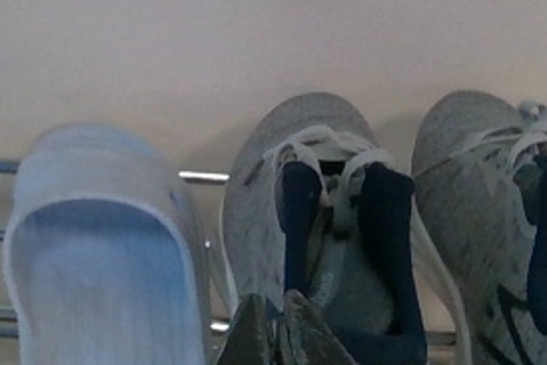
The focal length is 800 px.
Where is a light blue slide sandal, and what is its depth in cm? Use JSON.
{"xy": [92, 330], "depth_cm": 38.9}
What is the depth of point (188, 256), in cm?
40.5
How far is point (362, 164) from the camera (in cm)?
33.8
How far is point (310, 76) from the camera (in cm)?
50.1
